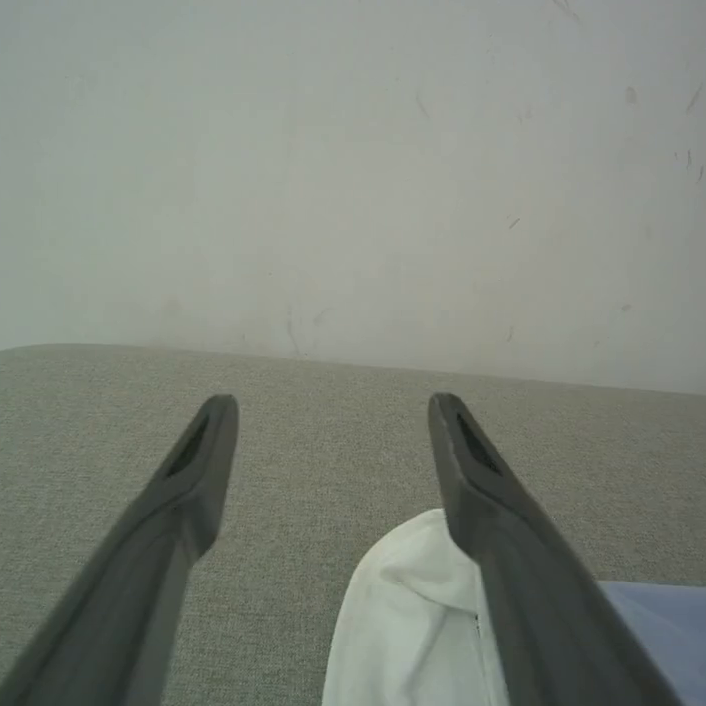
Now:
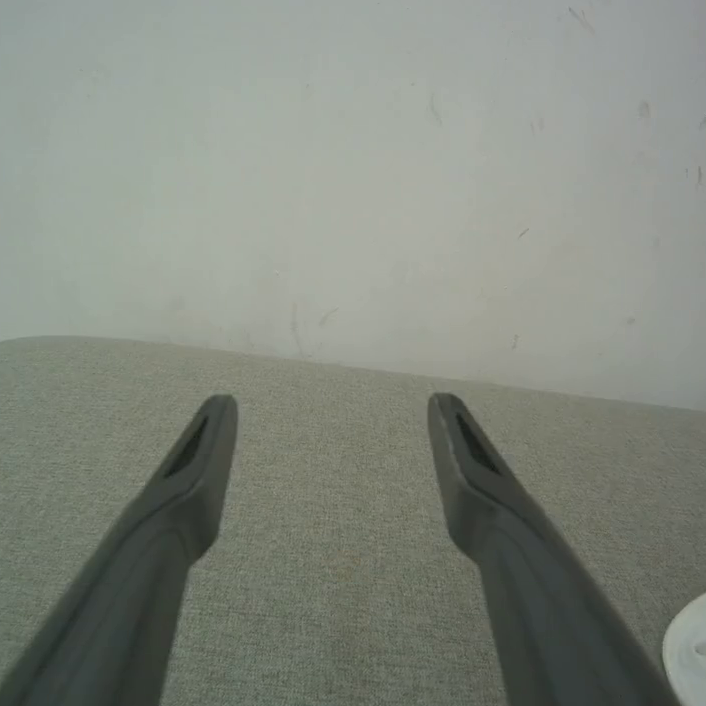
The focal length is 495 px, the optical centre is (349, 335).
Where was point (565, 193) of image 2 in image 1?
[555, 182]
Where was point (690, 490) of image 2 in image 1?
[686, 475]
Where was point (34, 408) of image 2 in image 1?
[31, 417]
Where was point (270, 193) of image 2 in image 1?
[260, 193]
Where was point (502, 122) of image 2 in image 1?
[489, 113]
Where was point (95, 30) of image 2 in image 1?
[77, 36]
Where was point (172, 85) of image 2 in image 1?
[157, 88]
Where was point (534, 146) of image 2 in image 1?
[522, 136]
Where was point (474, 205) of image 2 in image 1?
[464, 197]
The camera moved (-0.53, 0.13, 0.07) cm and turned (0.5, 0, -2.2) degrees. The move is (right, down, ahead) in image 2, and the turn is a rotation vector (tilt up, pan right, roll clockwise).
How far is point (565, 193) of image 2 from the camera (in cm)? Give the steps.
Match in image 1: (555, 182)
Lens distortion: small
With the camera's turn undone = (555, 182) rotated by (-0.5, 0, 2.2) degrees = (560, 195)
Shift in x = 560 - 565 = -5 px, too small to triangulate
Depth: about 50.3 cm
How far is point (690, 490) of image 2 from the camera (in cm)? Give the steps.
Match in image 1: (686, 475)
Lens distortion: too large to triangulate
Depth: about 31.1 cm
